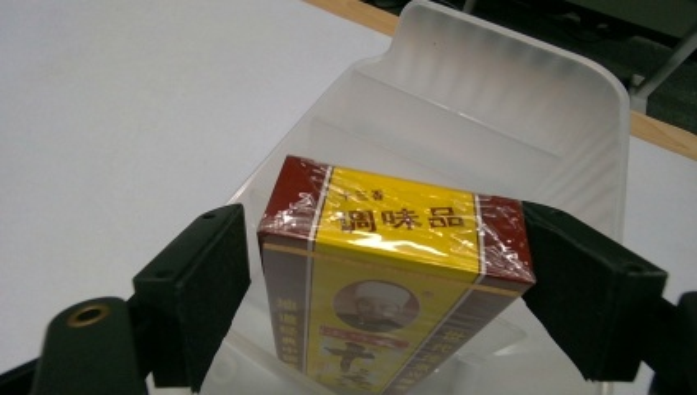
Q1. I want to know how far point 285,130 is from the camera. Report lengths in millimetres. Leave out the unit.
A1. 264

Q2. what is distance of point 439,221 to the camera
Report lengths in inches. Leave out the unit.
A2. 3.2

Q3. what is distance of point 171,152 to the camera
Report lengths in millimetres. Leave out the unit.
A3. 240

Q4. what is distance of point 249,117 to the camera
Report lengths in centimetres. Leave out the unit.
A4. 26.7

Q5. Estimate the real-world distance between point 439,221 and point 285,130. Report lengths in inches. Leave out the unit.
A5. 7.9

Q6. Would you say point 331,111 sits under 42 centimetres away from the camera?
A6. yep

